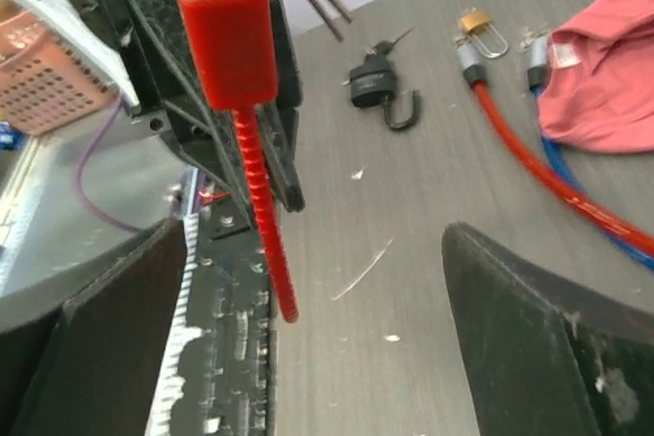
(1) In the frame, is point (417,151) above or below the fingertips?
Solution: above
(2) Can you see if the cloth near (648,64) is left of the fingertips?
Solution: no
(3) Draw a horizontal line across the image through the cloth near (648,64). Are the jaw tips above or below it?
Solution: below
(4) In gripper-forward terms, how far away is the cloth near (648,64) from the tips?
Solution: 28.6 centimetres
